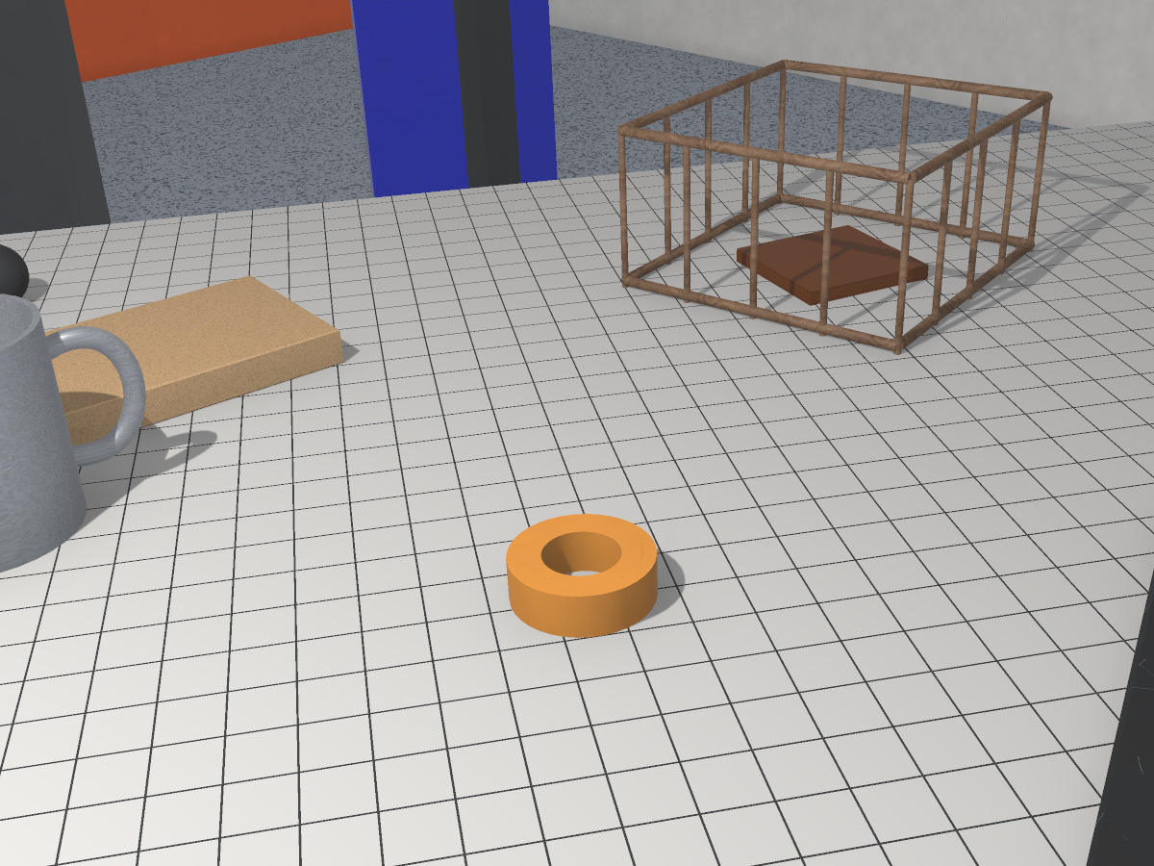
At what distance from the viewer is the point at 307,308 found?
0.83 m

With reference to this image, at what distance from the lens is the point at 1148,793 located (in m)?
0.42

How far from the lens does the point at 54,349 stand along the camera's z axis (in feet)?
1.95

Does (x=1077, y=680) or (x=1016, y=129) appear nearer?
(x=1077, y=680)

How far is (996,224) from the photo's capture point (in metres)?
0.91

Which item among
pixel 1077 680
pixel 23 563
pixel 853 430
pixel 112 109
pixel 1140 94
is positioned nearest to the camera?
pixel 1077 680

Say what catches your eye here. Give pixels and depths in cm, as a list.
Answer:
- box [194,354]: 72.6 cm
- tile [849,265]: 83.1 cm

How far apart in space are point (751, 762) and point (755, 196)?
1.249ft

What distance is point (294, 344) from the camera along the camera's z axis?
73.4 cm

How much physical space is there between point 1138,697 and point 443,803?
0.23m

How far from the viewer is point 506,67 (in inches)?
81.90

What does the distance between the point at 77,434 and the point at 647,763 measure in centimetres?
36.2

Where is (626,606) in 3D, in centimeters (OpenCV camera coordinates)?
(1.9, 6.6, 52.5)

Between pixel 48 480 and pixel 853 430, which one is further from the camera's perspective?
pixel 853 430

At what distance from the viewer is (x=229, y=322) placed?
762 millimetres

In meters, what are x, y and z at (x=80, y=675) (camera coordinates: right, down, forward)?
(-0.187, 0.091, 0.517)

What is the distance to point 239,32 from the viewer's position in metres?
4.39

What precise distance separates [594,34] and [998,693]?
4.16 metres
